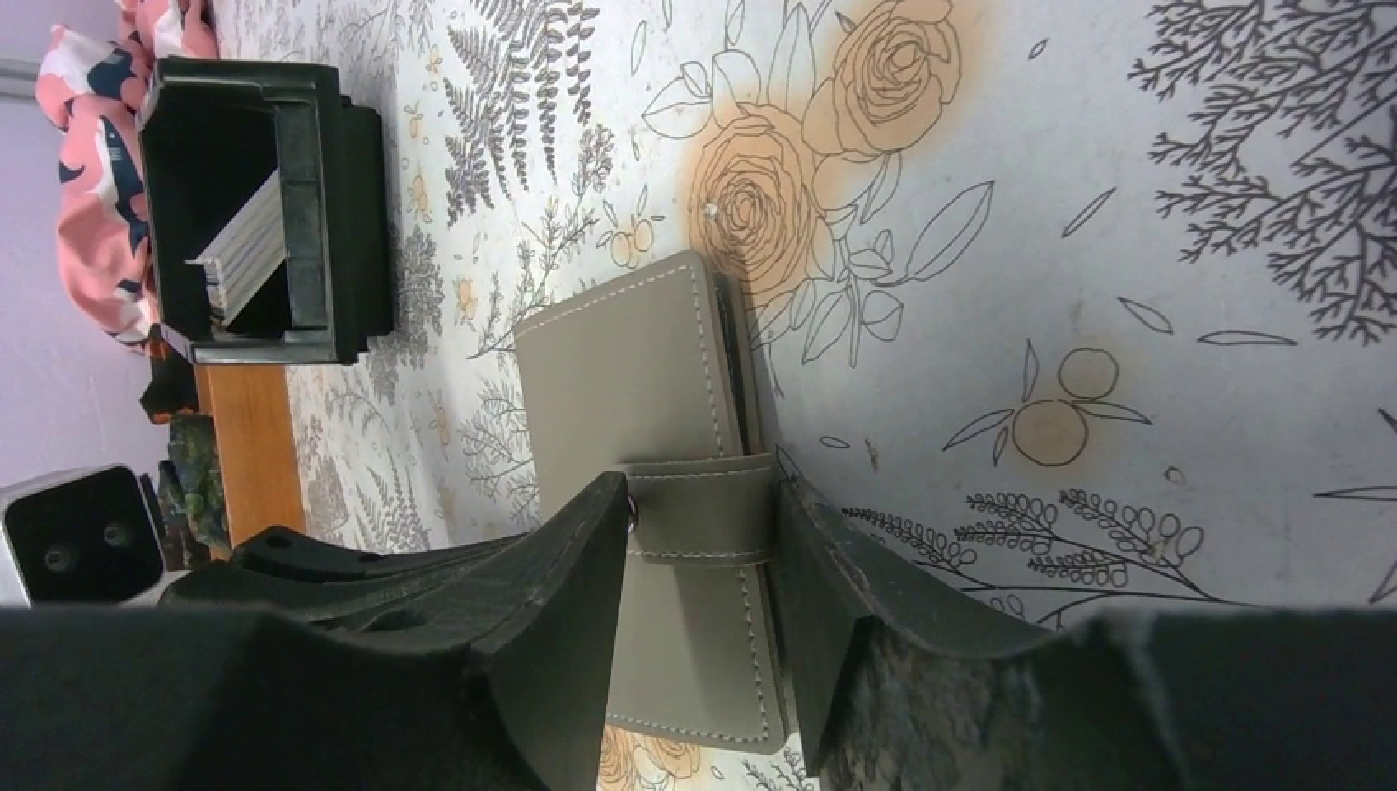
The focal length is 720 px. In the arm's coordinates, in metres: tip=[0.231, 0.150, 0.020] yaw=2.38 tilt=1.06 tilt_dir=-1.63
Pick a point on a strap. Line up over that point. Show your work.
Strap: pixel (700, 495)
Going straight down, the gripper lands at: (701, 490)
Offset right in the image ≈ 0.003 m
Offset up in the image ≈ 0.000 m
Image right, in the arm's axes = (cos(yaw), sin(yaw)) = (cos(2.38), sin(2.38)) = (-0.724, 0.690)
Image up, in the arm's axes = (-sin(yaw), cos(yaw)) = (-0.690, -0.724)
Move = offset right × image right + offset up × image up = 0.003 × (-0.724, 0.690) + 0.000 × (-0.690, -0.724) = (-0.002, 0.002) m
Target = tip + move = (0.231, 0.150) + (-0.002, 0.002) = (0.229, 0.152) m
Length of the move = √((-0.002)² + 0.002²) = 0.003 m
Lined up before the move (within 0.02 m)? 0.003 < 0.02, so yes
